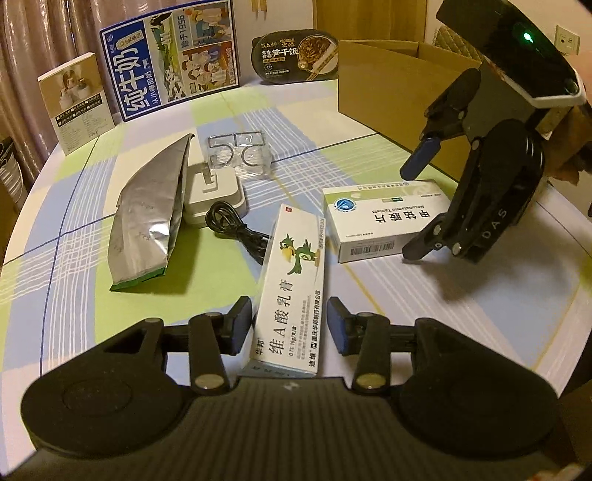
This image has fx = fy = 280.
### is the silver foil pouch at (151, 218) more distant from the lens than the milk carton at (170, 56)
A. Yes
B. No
B

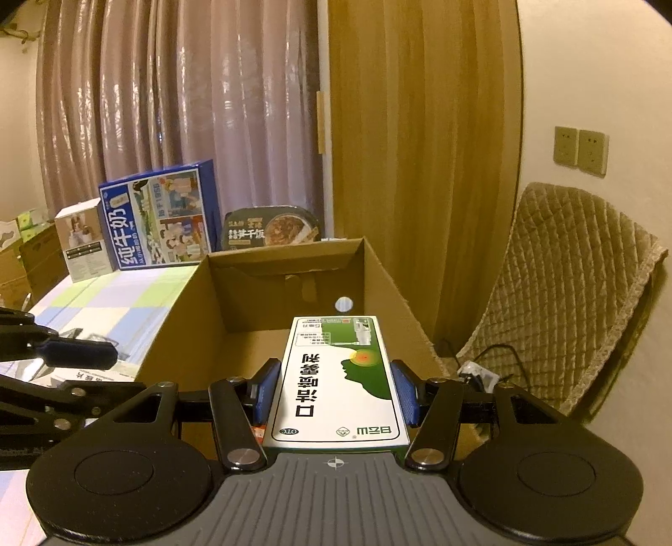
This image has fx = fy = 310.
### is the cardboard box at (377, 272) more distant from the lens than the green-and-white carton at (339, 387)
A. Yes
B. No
A

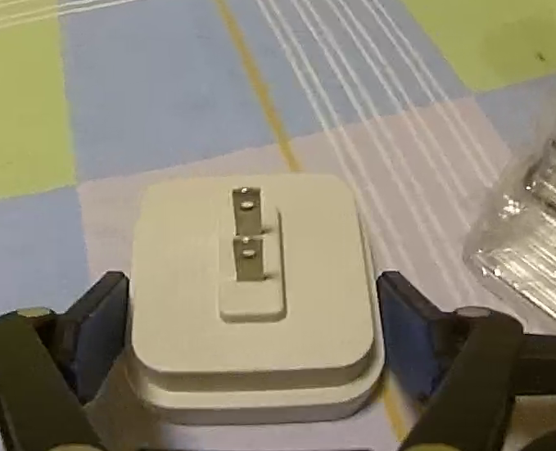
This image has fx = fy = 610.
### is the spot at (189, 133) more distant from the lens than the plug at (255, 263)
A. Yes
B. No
A

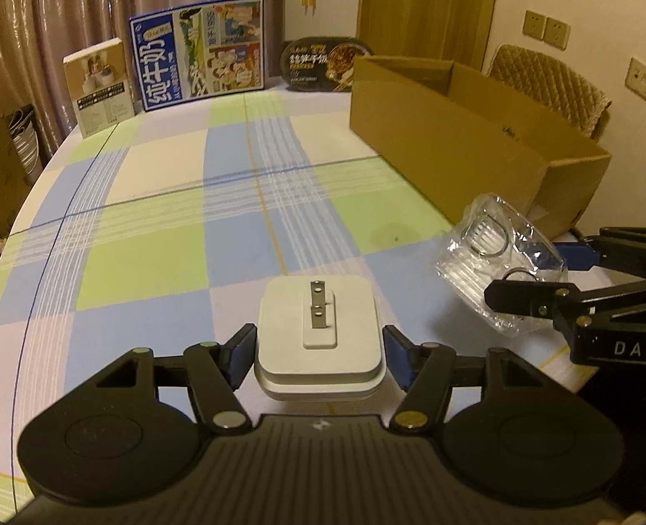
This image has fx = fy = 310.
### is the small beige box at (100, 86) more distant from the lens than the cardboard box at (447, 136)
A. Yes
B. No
A

